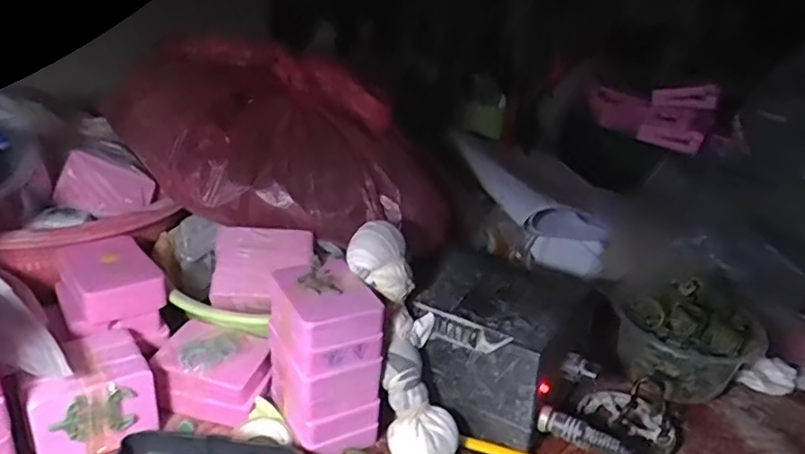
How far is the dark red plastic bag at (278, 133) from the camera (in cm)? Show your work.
Edges: (104, 111), (426, 169)
Real span ≈ 26.5 cm
Apparent span = √((426 − 104)² + (169 − 111)²) = 327 px
Focal length ≈ 600 px
Distance = focal length × real span / apparent span = 600 × 26.5 / 327 = 48.6 cm
